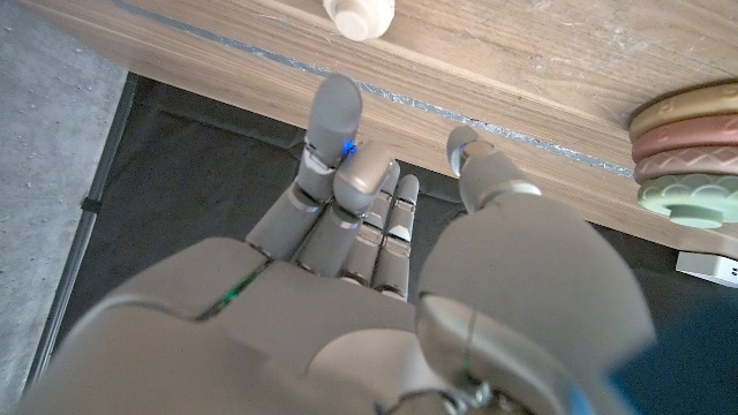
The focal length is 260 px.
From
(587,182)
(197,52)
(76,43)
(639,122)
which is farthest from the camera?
(76,43)

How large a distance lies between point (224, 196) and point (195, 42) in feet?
0.908

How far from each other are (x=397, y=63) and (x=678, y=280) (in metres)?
0.837

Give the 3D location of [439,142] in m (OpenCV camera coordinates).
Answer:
(0.103, -0.106, 0.397)

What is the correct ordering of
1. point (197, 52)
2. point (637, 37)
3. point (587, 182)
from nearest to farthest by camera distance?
1. point (637, 37)
2. point (197, 52)
3. point (587, 182)

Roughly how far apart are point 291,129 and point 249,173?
11.9 centimetres

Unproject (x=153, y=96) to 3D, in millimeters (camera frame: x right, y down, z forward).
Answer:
(-450, -229, 529)

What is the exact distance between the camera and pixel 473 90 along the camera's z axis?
24.8 cm

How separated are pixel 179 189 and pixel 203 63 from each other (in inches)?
10.26

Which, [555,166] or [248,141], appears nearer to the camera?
[555,166]

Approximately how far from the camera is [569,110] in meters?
0.236

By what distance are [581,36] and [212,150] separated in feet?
1.932

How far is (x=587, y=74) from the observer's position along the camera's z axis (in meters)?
0.190

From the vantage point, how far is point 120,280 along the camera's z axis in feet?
1.694

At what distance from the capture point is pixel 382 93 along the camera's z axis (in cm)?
30.5

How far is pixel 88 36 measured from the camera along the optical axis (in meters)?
0.410

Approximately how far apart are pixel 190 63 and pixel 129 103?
26.7 centimetres

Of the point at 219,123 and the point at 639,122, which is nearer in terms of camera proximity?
the point at 639,122

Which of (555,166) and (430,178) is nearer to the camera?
(555,166)

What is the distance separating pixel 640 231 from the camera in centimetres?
55.0

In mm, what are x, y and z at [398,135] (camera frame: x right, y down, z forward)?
(41, -122, 419)

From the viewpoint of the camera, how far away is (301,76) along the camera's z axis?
0.322 m

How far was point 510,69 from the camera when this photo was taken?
209 mm
